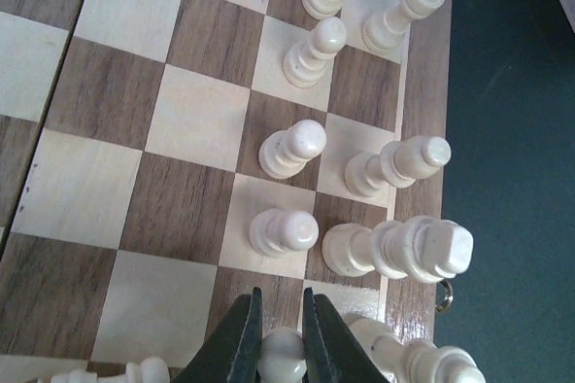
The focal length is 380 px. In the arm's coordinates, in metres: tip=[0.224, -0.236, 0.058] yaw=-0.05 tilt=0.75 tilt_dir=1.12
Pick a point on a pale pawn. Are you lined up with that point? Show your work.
Pale pawn: pixel (283, 358)
Spot straight below the gripper: (283, 315)
Gap right in the picture ≈ -0.003 m
Gap up in the picture ≈ -0.008 m
Picture right, in the arm's axes = (cos(yaw), sin(yaw)) = (cos(-0.05), sin(-0.05)) = (0.999, -0.050)
Picture up, in the arm's axes = (-sin(yaw), cos(yaw)) = (0.050, 0.999)
Move = gap right · picture right + gap up · picture up = -0.003 · (0.999, -0.050) + (-0.008) · (0.050, 0.999) = (-0.003, -0.008) m
New position = tip + move = (0.224, -0.236) + (-0.003, -0.008) = (0.221, -0.244) m
Length of the move = √((-0.003)² + (-0.008)²) = 0.009 m
Lined up (within 0.02 m)? 0.009 < 0.02, so yes
